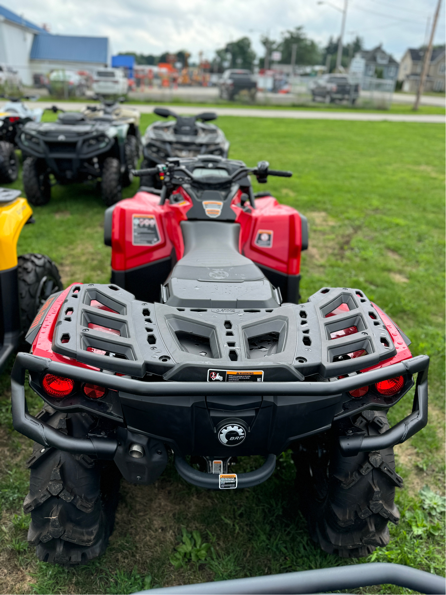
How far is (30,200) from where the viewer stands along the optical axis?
6547 millimetres

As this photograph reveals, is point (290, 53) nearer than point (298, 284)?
No

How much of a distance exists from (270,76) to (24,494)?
47189 mm

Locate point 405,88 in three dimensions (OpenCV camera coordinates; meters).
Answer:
(23.80, -27.22, 60.62)

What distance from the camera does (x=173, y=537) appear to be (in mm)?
2205

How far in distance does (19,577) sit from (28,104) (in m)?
21.2

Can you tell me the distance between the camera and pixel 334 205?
7223 millimetres

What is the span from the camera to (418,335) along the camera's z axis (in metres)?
3.95

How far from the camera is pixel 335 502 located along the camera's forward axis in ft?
6.17

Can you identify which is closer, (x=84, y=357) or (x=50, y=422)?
(x=84, y=357)

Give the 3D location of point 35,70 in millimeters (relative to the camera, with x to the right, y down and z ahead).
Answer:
(-16077, -19387, 39875)

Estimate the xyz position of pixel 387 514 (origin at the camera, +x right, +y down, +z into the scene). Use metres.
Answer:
(0.65, 0.86, 1.85)

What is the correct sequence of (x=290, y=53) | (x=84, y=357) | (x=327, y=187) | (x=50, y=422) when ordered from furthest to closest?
(x=290, y=53)
(x=327, y=187)
(x=50, y=422)
(x=84, y=357)

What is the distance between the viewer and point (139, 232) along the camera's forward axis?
3.35 m

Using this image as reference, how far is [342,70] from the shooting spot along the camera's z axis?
153 feet

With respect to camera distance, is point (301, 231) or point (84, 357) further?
point (301, 231)

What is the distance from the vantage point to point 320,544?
6.75 ft

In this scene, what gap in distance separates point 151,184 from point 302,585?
19.9 feet

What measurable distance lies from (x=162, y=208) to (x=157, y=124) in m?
4.71

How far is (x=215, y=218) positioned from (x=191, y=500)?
5.41 feet

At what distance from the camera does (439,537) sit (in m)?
2.31

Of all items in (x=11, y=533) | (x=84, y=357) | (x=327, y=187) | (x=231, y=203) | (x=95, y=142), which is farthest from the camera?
(x=327, y=187)

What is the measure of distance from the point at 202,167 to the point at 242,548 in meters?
2.44
